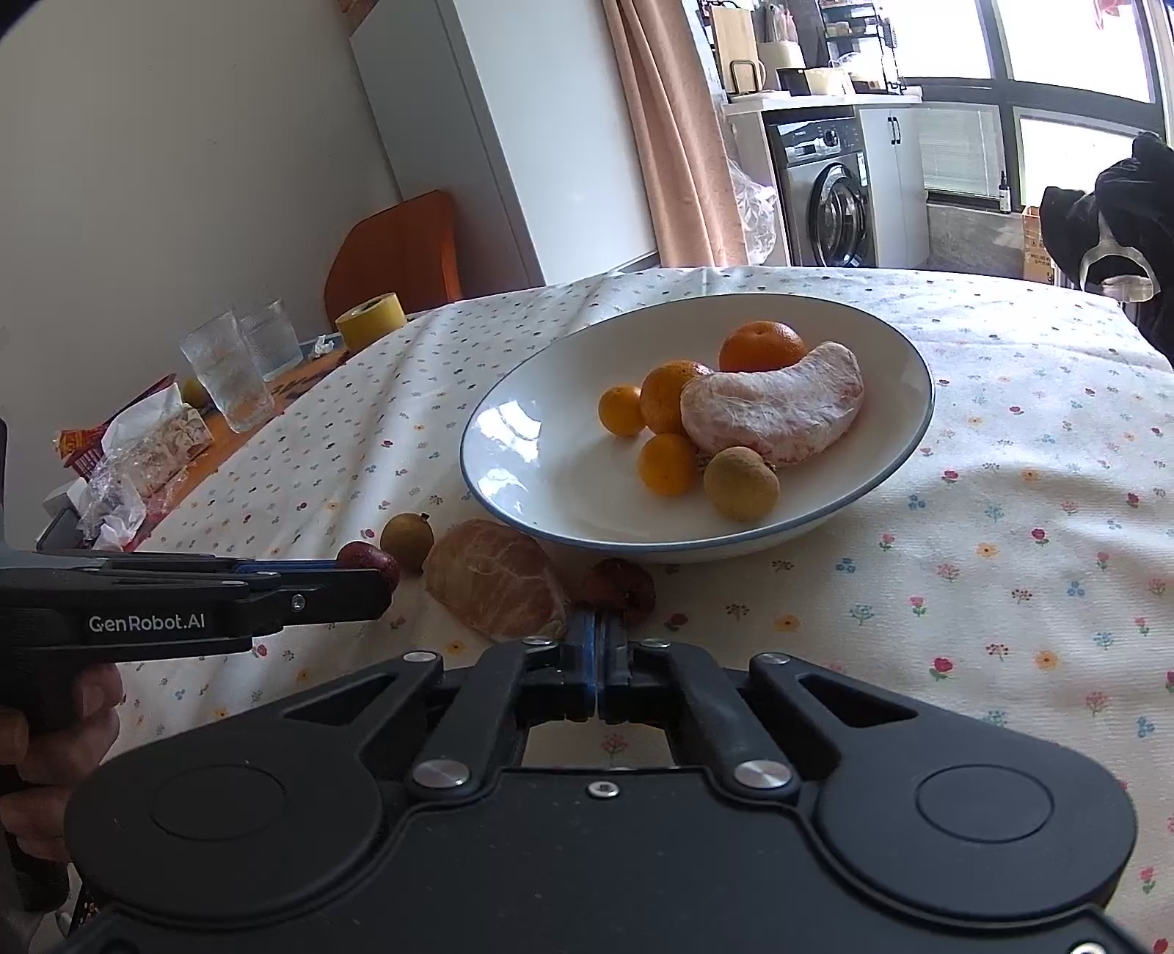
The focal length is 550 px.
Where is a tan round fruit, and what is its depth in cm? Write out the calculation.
Location: (739, 485)
Edge pixels: (715, 455), (765, 515)
Size in the image = √((765 - 715)² + (515 - 455)²) = 78 px
Actual size ≈ 2.8 cm
Depth = focal length × actual size / size in the image = 550 × 2.8 / 78 = 19.7 cm
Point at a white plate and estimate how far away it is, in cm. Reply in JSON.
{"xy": [540, 459], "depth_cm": 26.1}
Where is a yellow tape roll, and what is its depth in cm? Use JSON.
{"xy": [373, 319], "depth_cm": 56.5}
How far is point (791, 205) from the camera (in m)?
1.437
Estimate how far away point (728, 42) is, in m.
1.217
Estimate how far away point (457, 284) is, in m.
1.076
